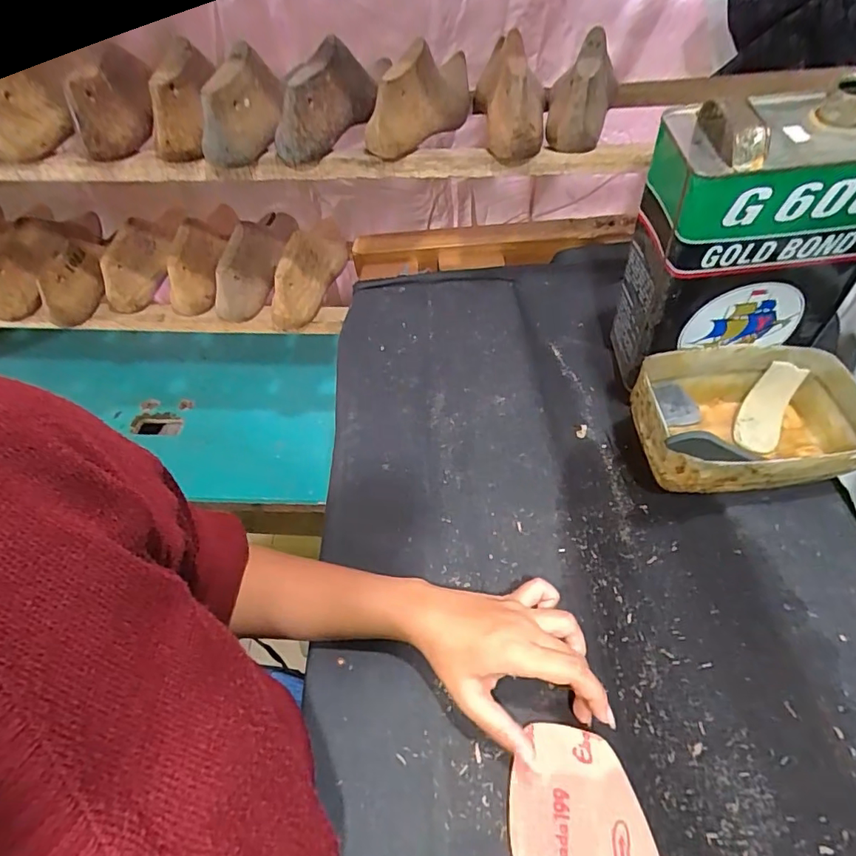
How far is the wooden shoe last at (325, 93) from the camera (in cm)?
53.6
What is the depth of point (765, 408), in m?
0.47
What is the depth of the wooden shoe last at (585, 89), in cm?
48.1
